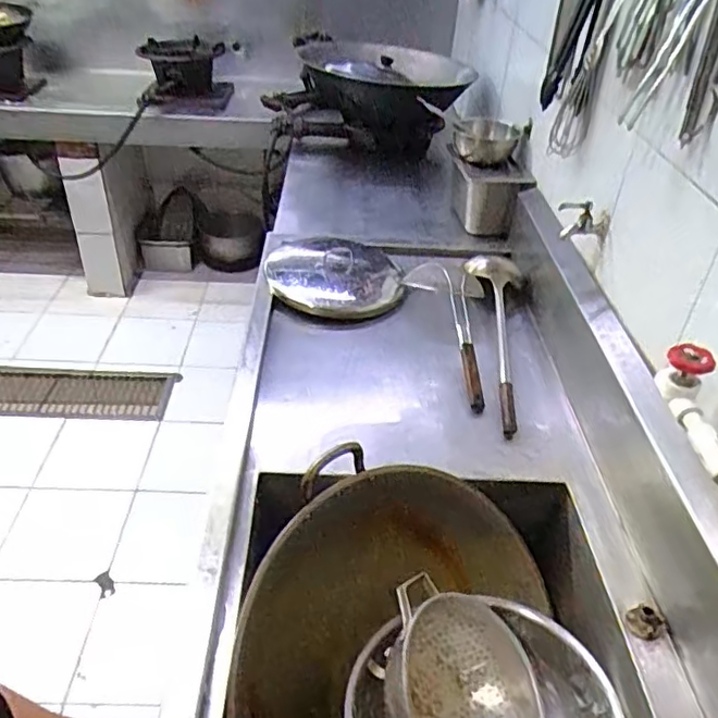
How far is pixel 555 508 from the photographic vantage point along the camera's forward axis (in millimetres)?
951

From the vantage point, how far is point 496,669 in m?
0.861

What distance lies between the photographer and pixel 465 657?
2.861 ft

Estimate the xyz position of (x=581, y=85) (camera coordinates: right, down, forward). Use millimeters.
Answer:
(417, -512, 1199)

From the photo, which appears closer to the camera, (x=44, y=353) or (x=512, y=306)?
(x=512, y=306)

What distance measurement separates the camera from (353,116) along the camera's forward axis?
2.079m

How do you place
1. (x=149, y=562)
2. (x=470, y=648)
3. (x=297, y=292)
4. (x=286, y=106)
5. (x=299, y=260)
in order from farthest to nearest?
(x=286, y=106), (x=149, y=562), (x=299, y=260), (x=297, y=292), (x=470, y=648)

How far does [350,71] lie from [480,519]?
1.773 m

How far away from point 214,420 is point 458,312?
3.996 ft

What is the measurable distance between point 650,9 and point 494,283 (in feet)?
1.858

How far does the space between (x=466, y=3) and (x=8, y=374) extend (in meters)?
2.243

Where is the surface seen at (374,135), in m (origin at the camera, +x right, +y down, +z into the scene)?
(0.053, -0.750, 2.149)

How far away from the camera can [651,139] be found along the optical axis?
96.4 cm

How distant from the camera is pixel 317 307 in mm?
1326

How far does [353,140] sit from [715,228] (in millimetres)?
1574

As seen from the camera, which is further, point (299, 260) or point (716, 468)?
point (299, 260)

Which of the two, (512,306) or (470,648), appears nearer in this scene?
(470,648)

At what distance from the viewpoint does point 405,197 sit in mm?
1914

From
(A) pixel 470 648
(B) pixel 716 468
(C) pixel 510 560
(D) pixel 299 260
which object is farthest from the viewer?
(D) pixel 299 260

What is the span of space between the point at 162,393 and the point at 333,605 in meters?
1.635

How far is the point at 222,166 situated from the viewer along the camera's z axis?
9.047 feet

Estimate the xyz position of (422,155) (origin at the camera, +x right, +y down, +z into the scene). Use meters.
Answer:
(0.225, -0.720, 2.261)

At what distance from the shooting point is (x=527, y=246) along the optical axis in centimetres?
158.6
